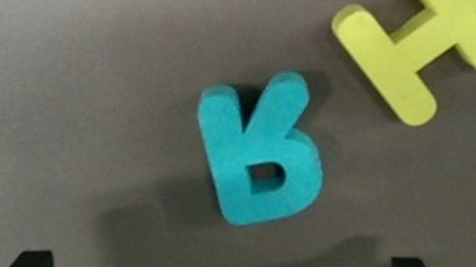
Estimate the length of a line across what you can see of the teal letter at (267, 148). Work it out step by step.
Actual span ≈ 2.4 cm
Edges: (207, 160), (310, 140)
Span in the image = √((310 − 207)² + (160 − 140)²) = 105 px
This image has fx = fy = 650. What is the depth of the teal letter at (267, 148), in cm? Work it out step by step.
Distance from the camera = focal length × actual span / span in the image = 650 × 2.4 / 105 = 14.9 cm
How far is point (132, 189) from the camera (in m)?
0.160
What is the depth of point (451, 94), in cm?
15.4
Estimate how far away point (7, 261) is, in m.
0.165
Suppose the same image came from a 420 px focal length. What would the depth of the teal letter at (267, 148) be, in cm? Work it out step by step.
Distance from the camera = focal length × actual span / span in the image = 420 × 2.4 / 105 = 9.6 cm
